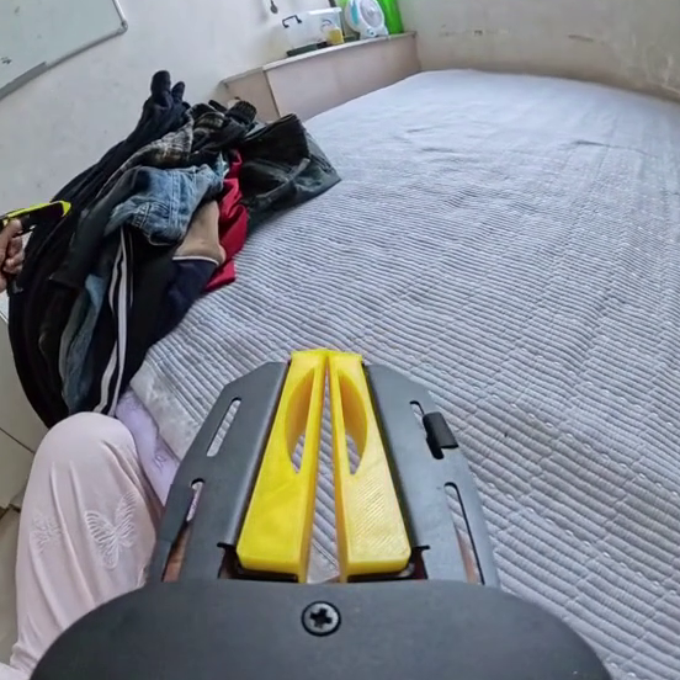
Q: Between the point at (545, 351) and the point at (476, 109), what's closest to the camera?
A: Of the point at (476, 109) and the point at (545, 351), the one nearer the lens is the point at (545, 351).
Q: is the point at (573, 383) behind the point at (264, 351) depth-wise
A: no
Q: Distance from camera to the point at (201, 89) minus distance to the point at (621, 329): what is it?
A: Along the optical axis, the point at (201, 89) is offset behind the point at (621, 329) by 1.007 m.
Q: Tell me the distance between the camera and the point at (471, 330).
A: The depth at the point at (471, 330) is 0.365 m.
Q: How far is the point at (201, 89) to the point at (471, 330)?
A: The direct distance between the point at (201, 89) and the point at (471, 330) works out to 1.731 m.
